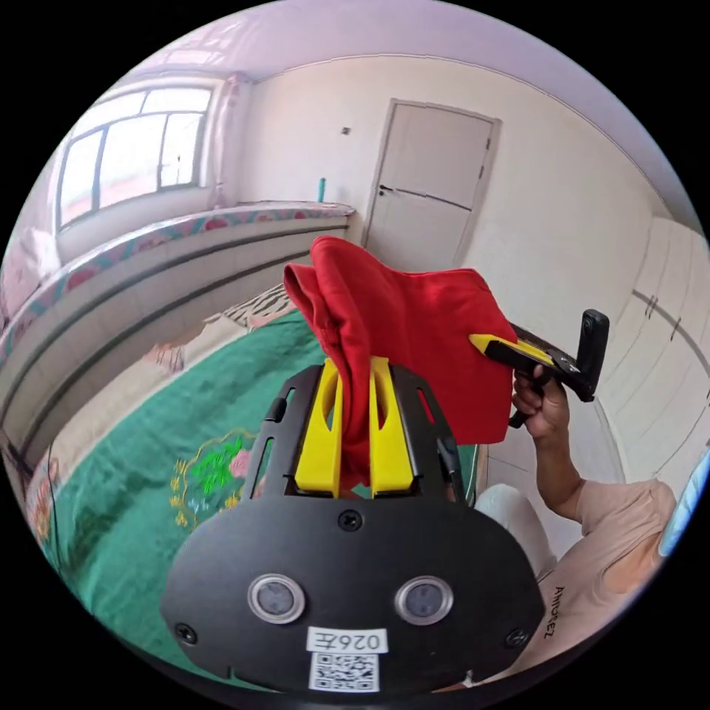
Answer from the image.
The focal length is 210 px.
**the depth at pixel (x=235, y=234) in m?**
1.06 meters

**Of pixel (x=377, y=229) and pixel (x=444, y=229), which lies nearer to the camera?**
pixel (x=444, y=229)

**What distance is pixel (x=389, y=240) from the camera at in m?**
2.14 meters

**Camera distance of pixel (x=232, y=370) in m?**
0.51 meters

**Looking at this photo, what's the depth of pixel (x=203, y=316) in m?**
1.11 meters

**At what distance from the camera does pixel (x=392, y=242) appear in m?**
2.14 meters

